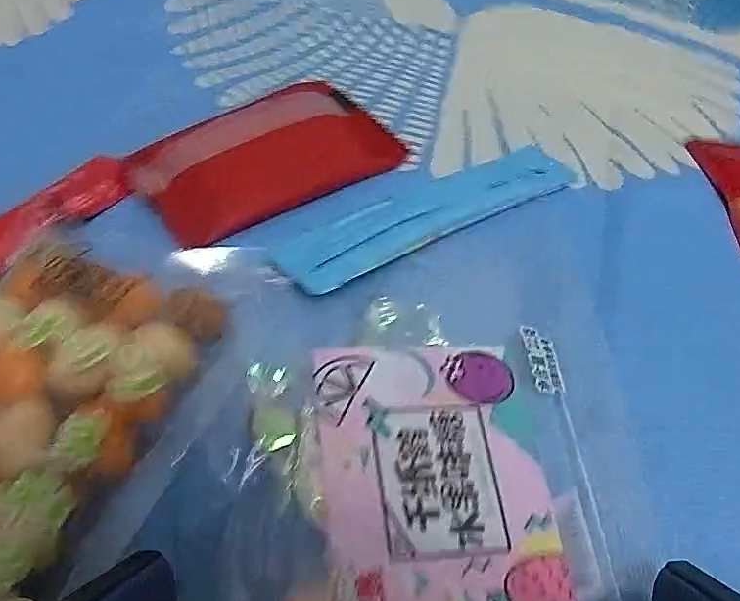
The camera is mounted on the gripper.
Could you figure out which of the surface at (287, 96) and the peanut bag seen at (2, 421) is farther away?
the surface at (287, 96)
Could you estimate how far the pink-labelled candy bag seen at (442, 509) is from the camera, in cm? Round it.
13 cm
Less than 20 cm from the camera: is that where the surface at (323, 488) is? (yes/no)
yes
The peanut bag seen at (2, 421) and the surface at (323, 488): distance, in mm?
62 mm
